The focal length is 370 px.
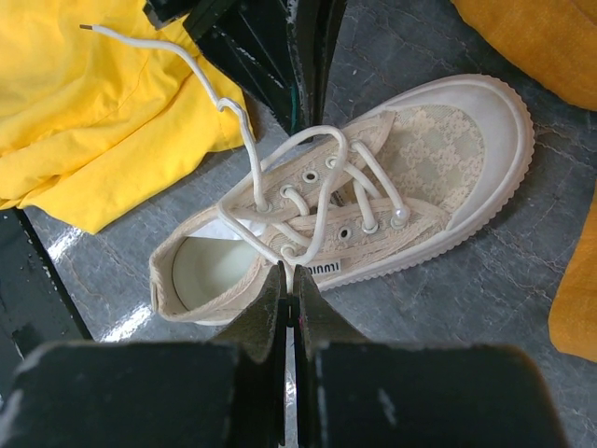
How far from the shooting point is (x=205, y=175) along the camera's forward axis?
0.966 feet

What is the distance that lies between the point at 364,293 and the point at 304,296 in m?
0.156

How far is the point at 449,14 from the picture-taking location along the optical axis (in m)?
0.244

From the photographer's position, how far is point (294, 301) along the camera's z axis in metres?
0.108

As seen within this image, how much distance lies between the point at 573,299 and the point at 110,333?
0.340 m

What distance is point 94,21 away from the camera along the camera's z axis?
30.9 centimetres

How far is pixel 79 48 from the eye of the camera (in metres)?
0.313

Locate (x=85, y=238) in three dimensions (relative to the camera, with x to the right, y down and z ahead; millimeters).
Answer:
(-192, 12, 329)

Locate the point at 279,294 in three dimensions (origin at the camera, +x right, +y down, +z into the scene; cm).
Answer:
(-0.5, 2.1, 11.2)

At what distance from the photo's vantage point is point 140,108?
291mm

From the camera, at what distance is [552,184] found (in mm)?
225

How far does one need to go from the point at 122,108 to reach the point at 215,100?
8.9 centimetres

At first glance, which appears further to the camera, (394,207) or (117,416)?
(394,207)

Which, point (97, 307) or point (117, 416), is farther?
point (97, 307)

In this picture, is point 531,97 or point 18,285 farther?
point 18,285

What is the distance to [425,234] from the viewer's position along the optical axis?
0.204 m

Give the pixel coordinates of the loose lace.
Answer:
(255, 163)
